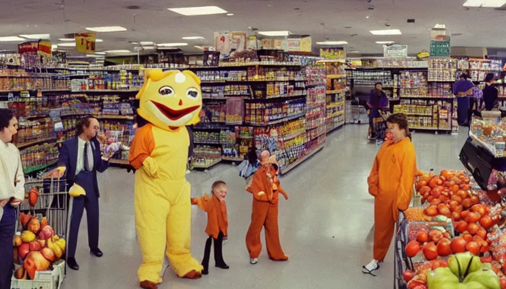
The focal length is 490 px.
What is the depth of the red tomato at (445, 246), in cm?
285.0
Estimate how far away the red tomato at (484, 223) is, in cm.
320.5
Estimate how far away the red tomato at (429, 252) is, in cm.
286.1
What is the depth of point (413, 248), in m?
2.967
